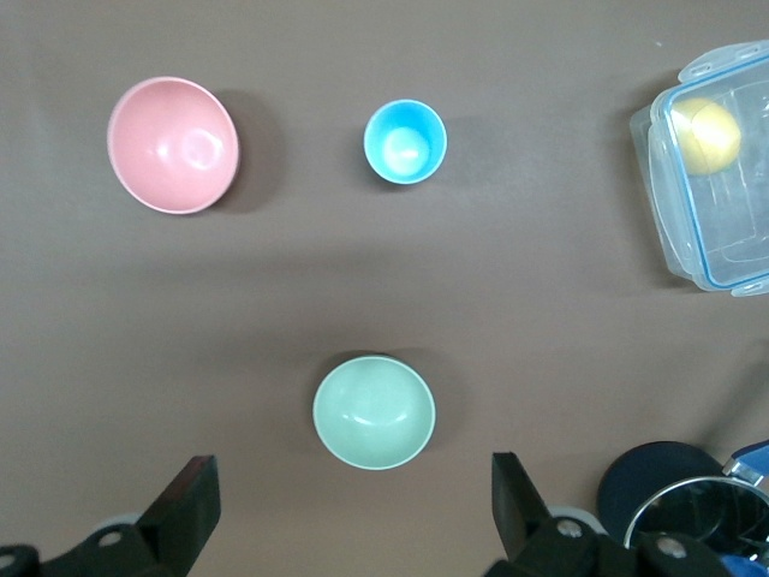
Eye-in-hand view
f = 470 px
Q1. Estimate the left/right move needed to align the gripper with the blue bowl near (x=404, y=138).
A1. Maybe 3.2 cm to the right.

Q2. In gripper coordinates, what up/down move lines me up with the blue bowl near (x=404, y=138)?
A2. Move the gripper 18.3 cm up.

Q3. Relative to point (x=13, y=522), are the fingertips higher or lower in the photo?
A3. In the photo, the fingertips appear higher than point (x=13, y=522).

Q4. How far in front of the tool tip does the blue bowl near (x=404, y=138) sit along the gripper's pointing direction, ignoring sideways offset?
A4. 36.0 cm ahead.

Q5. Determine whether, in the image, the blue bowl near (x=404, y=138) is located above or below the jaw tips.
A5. In the image, the blue bowl near (x=404, y=138) is above the jaw tips.

